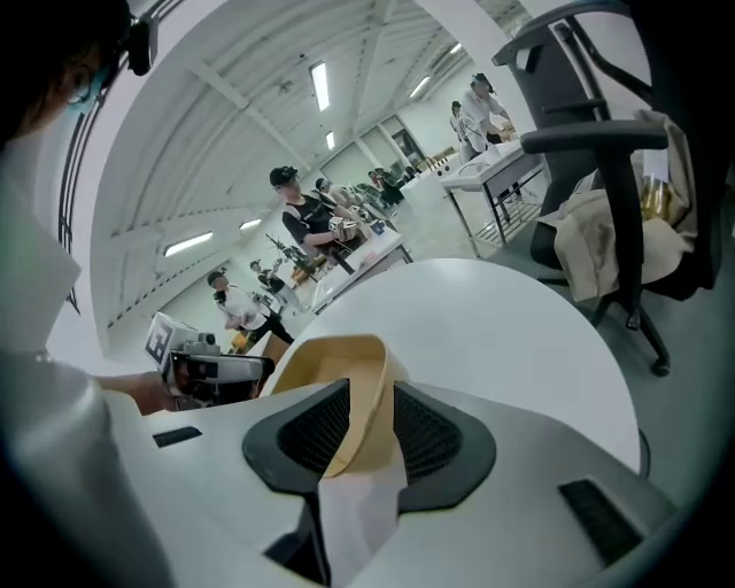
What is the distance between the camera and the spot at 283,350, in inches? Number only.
59.6
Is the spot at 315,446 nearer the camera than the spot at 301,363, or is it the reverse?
spot at 315,446
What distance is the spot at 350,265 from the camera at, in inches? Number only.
42.7
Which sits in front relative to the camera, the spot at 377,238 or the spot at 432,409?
spot at 432,409
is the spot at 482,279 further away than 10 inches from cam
no
